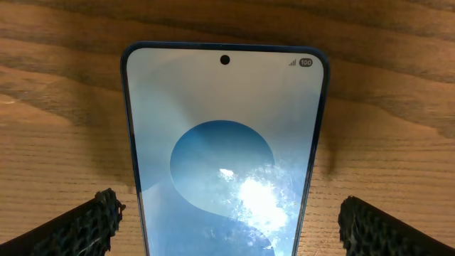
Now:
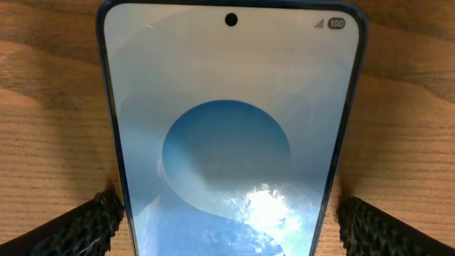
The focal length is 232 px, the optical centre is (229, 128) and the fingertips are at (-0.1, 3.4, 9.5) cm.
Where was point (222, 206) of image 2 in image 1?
[219, 206]
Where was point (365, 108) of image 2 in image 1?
[335, 124]
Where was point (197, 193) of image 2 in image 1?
[199, 195]
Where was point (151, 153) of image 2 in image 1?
[161, 162]
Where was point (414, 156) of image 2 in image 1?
[379, 164]
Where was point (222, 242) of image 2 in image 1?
[220, 237]
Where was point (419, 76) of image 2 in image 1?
[377, 99]
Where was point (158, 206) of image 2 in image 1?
[165, 206]
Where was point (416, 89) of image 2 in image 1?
[376, 110]
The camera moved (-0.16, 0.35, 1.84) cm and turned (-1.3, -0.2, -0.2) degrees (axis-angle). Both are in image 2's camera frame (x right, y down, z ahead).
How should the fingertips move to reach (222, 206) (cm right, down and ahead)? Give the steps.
In image 1: (219, 206)
Lens distortion: small
Corrected for the turn = (219, 206) rotated by (1.3, 0.2, 0.2) degrees = (220, 200)
Disparity in y = 200 - 206 = -6 px, too small to triangulate
Depth ≈ 8.6 cm
Right of the camera = (x - centre x) · depth / focal length = (222 - 229) · 8.6 / 232 = -0.3 cm
Down from the camera = (y - centre y) · depth / focal length = (206 - 128) · 8.6 / 232 = 2.9 cm
Offset = (right, down, depth) - fingertips = (-0.3, 2.9, 8.6) - (-0.1, 3.4, 9.5) = (-0.2, -0.5, -0.9) cm
Between the fingers? yes
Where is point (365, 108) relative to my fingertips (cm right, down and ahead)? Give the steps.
In image 1: (335, 124)
Lens distortion: small
Corrected for the turn = (335, 124) rotated by (1.3, 0.2, 0.2) degrees = (336, 119)
Disparity in x = 336 - 365 = -29 px
Pixels from centre = 336 - 229 = 107 px
Depth = (focal length · move right - pixels from centre · move ahead) / disparity = (232 · (-0.16) - 107 · 1.84) / (-29) = (-37.12 - 196.88) / (-29) = -234 / (-29) = 8.1 cm
Right of the camera = (x - centre x) · depth / focal length = (365 - 229) · 8.1 / 232 = 4.7 cm
Down from the camera = (y - centre y) · depth / focal length = (108 - 128) · 8.1 / 232 = -0.7 cm
Offset = (right, down, depth) - fingertips = (4.7, -0.7, 8.1) - (-0.1, 3.4, 9.5) = (4.8, -4.1, -1.4) cm
Between the fingers? no
